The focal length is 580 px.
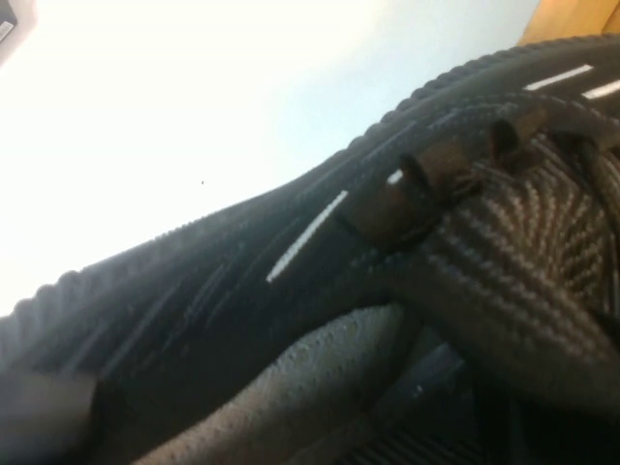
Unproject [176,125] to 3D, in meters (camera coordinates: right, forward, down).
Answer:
(-0.103, 0.482, -0.094)

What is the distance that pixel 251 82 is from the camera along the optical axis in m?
0.457

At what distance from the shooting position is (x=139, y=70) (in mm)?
494

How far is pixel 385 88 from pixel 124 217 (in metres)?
0.237

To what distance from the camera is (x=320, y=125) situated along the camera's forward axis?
1.397 ft

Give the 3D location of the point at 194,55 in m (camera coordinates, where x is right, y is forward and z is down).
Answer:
(-0.088, 0.482, -0.151)

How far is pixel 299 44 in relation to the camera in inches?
17.41

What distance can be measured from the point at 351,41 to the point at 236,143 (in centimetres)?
11.5

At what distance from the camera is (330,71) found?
0.428m

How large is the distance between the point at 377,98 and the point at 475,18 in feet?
0.261

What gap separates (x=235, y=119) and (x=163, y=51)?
94mm

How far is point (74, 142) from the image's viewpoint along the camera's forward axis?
51.4cm

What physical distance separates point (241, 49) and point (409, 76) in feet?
0.467

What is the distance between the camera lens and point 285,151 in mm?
436

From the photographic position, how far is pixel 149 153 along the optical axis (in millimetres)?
491

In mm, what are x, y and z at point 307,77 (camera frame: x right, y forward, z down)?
(4, 436, -121)

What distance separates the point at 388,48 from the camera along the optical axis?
410 millimetres

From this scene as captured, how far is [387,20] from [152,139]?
0.700ft
